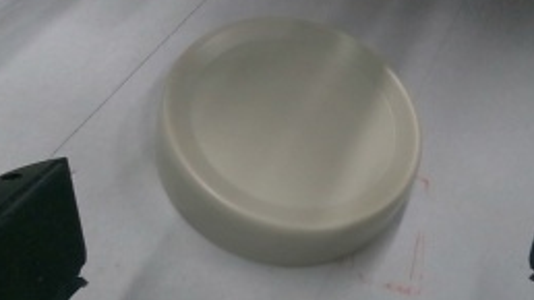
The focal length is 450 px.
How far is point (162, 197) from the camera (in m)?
0.138
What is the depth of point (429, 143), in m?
0.167
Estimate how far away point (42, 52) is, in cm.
15.4
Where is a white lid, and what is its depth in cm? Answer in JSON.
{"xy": [290, 150], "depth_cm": 13.5}
